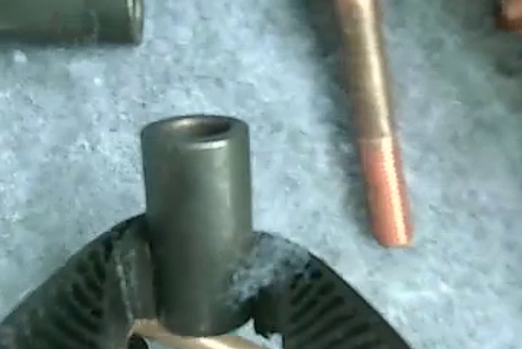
Let's figure out how wide the dark grey metal sleeve seen at (195, 155) is. In cm, please.
=> 1.8 centimetres
What's the biggest dimension of the dark grey metal sleeve seen at (195, 155)?
A. 3.8 centimetres
B. 7.0 centimetres
=> A.
